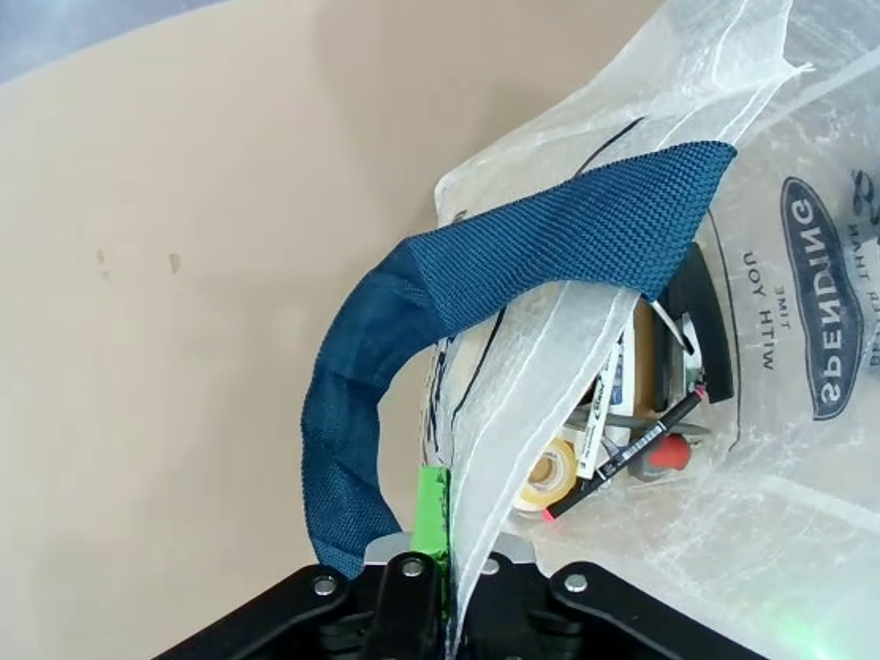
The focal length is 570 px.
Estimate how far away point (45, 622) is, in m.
0.328
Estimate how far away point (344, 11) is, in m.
0.374
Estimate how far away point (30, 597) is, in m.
0.326
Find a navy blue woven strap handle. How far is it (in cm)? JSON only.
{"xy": [616, 225], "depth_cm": 10.5}
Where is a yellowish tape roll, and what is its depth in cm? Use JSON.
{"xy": [553, 477], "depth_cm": 22.8}
